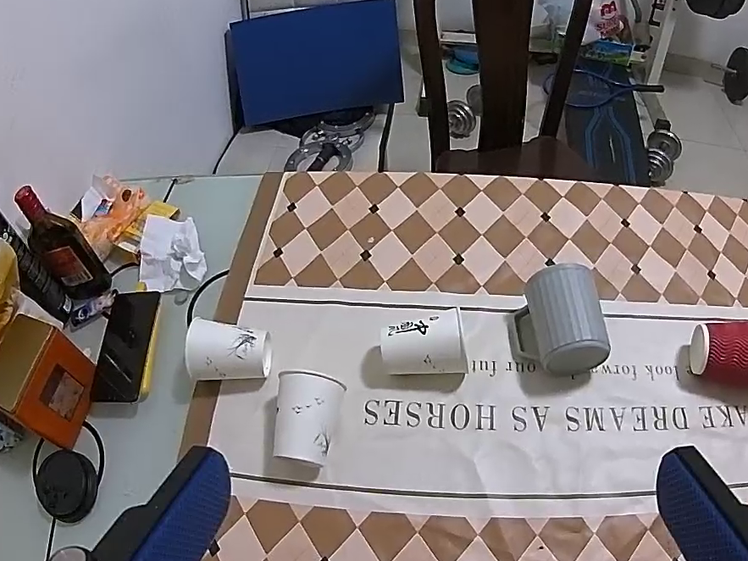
Scanning the photo from left to right, which object comes up first: the grey mug or the red ribbed cup at (744,352)? Return JSON.
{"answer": "the grey mug"}
To wedge a folded napkin into the gap between the grey mug and the red ribbed cup at (744,352), which side of the grey mug should it go against, from the camera's view: right or left? Return JSON.
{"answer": "right"}
Suppose a toy car drives from the orange box at (38,379) straight to the photo's left side. Does it have to cross the middle of the photo? Return JSON.
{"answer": "no"}
